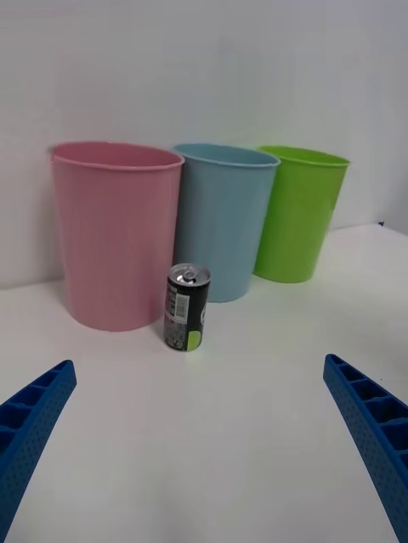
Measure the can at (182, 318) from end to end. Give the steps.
Real size ≈ 11.2 cm
Edge pixels: (179, 349), (190, 263)
Apparent size = √((190 − 179)² + (349 − 263)²) = 87 px
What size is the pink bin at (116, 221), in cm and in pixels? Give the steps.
Real size ≈ 26.4 cm
Edge pixels: (98, 328), (119, 143)
Apparent size = √((119 − 98)² + (328 − 143)²) = 186 px
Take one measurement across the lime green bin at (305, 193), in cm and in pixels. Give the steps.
Real size ≈ 26.2 cm
Edge pixels: (298, 282), (305, 149)
Apparent size = √((305 − 298)² + (282 − 149)²) = 133 px
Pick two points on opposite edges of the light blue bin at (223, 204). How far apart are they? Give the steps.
Real size ≈ 26.3 cm
Edge pixels: (226, 146), (226, 300)
Apparent size = 300 − 146 = 154 px
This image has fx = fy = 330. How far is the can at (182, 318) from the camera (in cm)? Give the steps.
Distance = focal length × real size ÷ apparent size = 330 × 11.2 ÷ 87 = 42.5 cm
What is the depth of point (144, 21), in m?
0.446
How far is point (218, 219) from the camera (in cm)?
47.5
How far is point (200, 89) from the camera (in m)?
0.528
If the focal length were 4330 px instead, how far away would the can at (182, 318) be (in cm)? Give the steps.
Distance = focal length × real size ÷ apparent size = 4330 × 11.2 ÷ 87 = 557.4 cm
